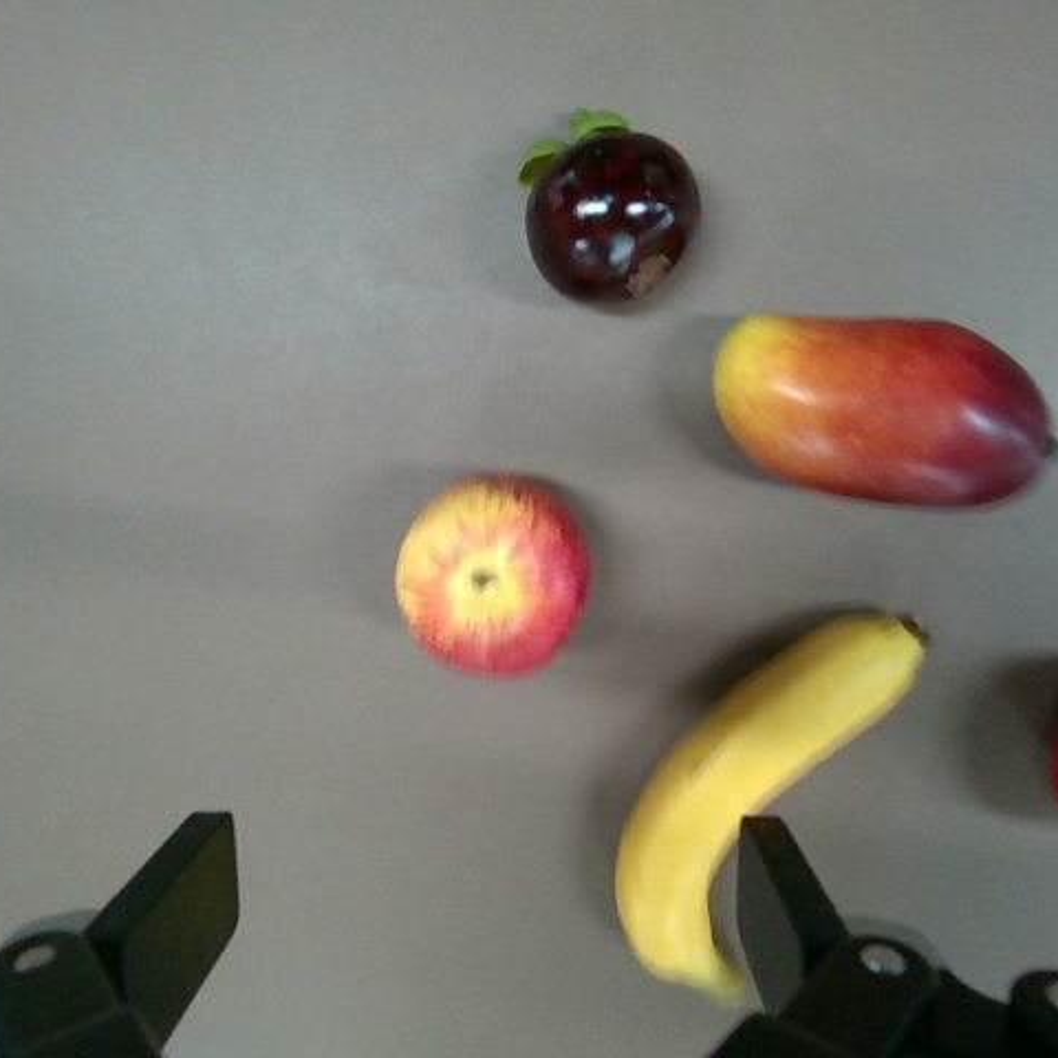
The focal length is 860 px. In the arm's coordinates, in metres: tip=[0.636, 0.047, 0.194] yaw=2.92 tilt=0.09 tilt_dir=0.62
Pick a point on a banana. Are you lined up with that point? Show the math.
Banana: pixel (821, 693)
Spot straight below the gripper: (536, 649)
Gap right in the picture: about 0.107 m
Gap up in the picture: about -0.024 m
Picture right, in the arm's axes = (cos(yaw), sin(yaw)) = (cos(2.92), sin(2.92)) = (-0.976, 0.220)
Picture up, in the arm's axes = (-sin(yaw), cos(yaw)) = (-0.220, -0.976)
Move = gap right * picture right + gap up * picture up = 0.107 * (-0.976, 0.220) + (-0.024) * (-0.220, -0.976) = (-0.099, 0.047) m
Target = tip + move = (0.636, 0.047) + (-0.099, 0.047) = (0.537, 0.094) m
Length of the move = sqrt((-0.099)^2 + 0.047^2) = 0.110 m
Lined up (within 0.02 m)? 0.110 >= 0.02, so no
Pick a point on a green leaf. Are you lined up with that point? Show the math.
Green leaf: pixel (545, 148)
Spot straight below the gripper: (536, 649)
Gap right in the picture: about 0.005 m
Gap up in the picture: about 0.176 m
Picture right, in the arm's axes = (cos(yaw), sin(yaw)) = (cos(2.92), sin(2.92)) = (-0.976, 0.220)
Picture up, in the arm's axes = (-sin(yaw), cos(yaw)) = (-0.220, -0.976)
Move = gap right * picture right + gap up * picture up = 0.005 * (-0.976, 0.220) + 0.176 * (-0.220, -0.976) = (-0.044, -0.171) m
Target = tip + move = (0.636, 0.047) + (-0.044, -0.171) = (0.592, -0.124) m
Length of the move = sqrt((-0.044)^2 + (-0.171)^2) = 0.177 m
Lined up (within 0.02 m)? 0.177 >= 0.02, so no
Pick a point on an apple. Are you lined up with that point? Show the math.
Apple: pixel (492, 560)
Spot straight below the gripper: (536, 649)
Gap right in the picture: about -0.015 m
Gap up in the picture: about 0.034 m
Picture right, in the arm's axes = (cos(yaw), sin(yaw)) = (cos(2.92), sin(2.92)) = (-0.976, 0.220)
Picture up, in the arm's axes = (-sin(yaw), cos(yaw)) = (-0.220, -0.976)
Move = gap right * picture right + gap up * picture up = -0.015 * (-0.976, 0.220) + 0.034 * (-0.220, -0.976) = (0.007, -0.036) m
Target = tip + move = (0.636, 0.047) + (0.007, -0.036) = (0.643, 0.011) m
Length of the move = sqrt(0.007^2 + (-0.036)^2) = 0.037 m
Lined up (within 0.02 m)? 0.037 >= 0.02, so no
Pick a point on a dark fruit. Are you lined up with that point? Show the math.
Dark fruit: pixel (613, 203)
Spot straight below the gripper: (536, 649)
Gap right in the picture: about 0.028 m
Gap up in the picture: about 0.153 m
Picture right, in the arm's axes = (cos(yaw), sin(yaw)) = (cos(2.92), sin(2.92)) = (-0.976, 0.220)
Picture up, in the arm's axes = (-sin(yaw), cos(yaw)) = (-0.220, -0.976)
Move = gap right * picture right + gap up * picture up = 0.028 * (-0.976, 0.220) + 0.153 * (-0.220, -0.976) = (-0.061, -0.143) m
Target = tip + move = (0.636, 0.047) + (-0.061, -0.143) = (0.575, -0.096) m
Length of the move = sqrt((-0.061)^2 + (-0.143)^2) = 0.155 m
Lined up (within 0.02 m)? 0.155 >= 0.02, so no
